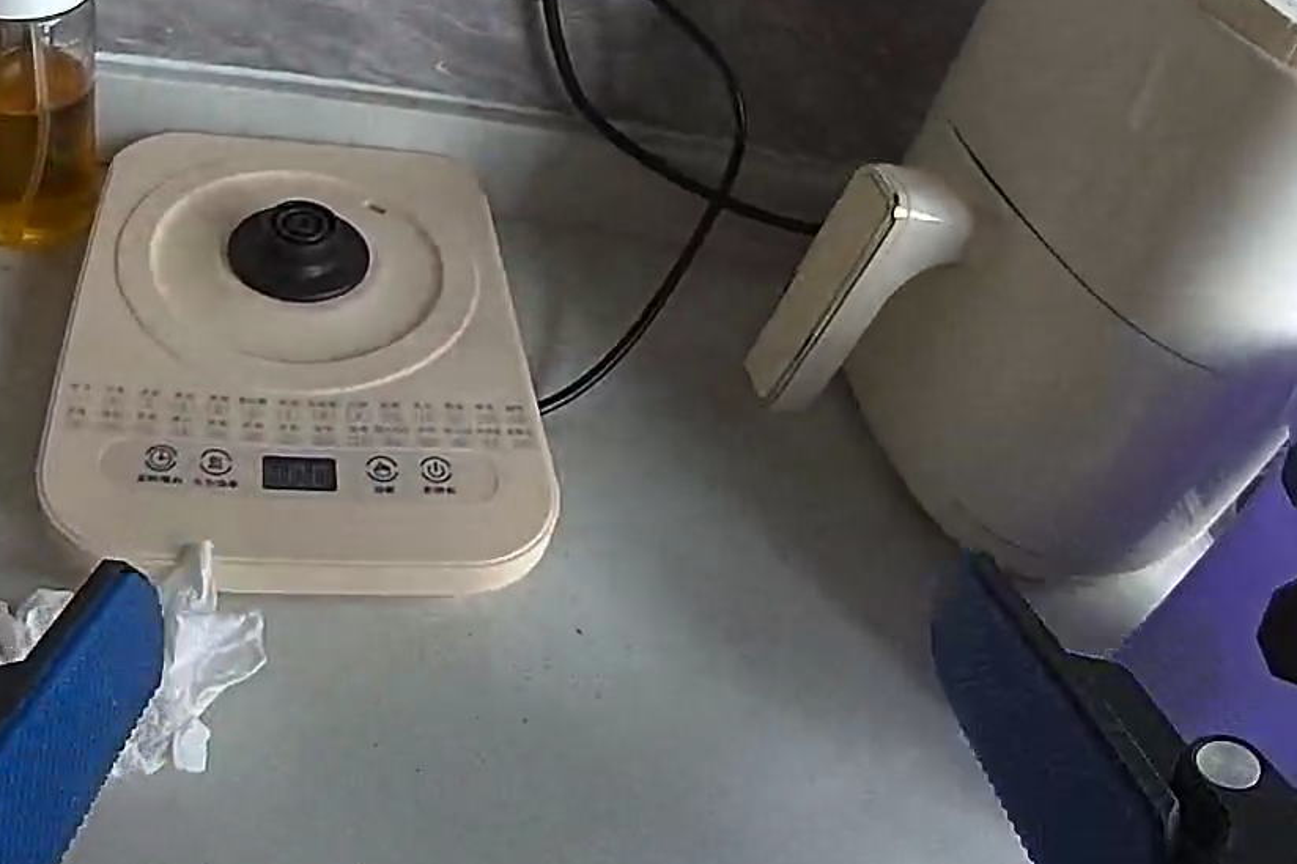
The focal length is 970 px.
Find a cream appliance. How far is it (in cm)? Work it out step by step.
Pixel: (291, 358)
Edge pixels: (64, 350), (533, 387)
Size in the image = sqrt((533 - 64)^2 + (387 - 350)^2) = 470 px
True size ≈ 16.9 cm
Depth = focal length * true size / size in the image = 970 * 16.9 / 470 = 34.9 cm
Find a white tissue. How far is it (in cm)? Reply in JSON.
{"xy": [213, 649], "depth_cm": 24.3}
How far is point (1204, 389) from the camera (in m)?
0.29
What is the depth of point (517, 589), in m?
0.32
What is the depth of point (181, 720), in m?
0.23
